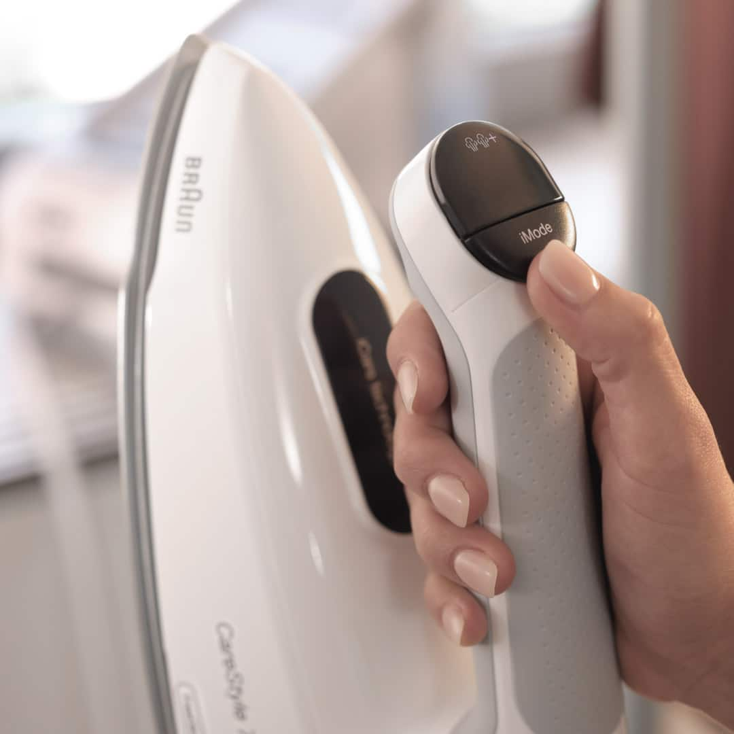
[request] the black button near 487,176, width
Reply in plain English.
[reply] Approximately 2.9 cm.
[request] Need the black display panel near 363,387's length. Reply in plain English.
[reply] Around 6.9 cm, longest side.
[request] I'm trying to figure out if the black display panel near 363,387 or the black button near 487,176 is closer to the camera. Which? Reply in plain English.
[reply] That would be the black button.
